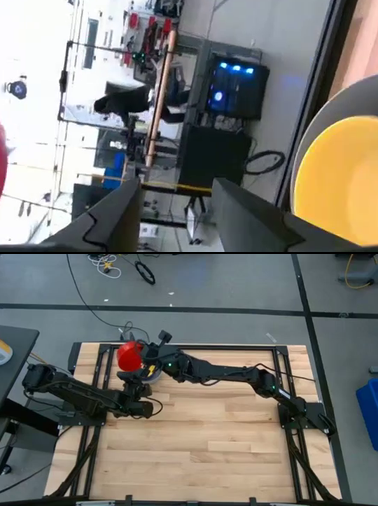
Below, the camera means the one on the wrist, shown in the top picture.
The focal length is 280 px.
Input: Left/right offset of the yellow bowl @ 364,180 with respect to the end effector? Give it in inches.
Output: right: 6.8
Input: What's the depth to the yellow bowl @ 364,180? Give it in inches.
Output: 9.4
